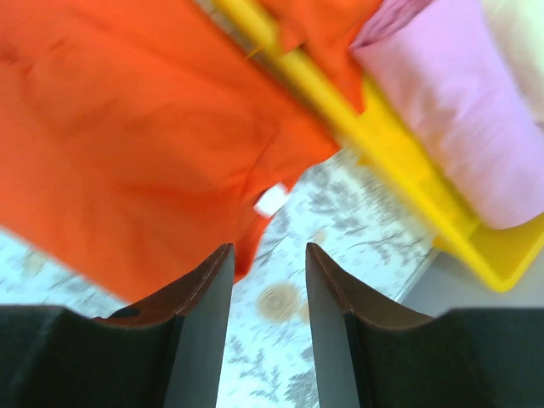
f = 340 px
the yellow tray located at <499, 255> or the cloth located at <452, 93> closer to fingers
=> cloth
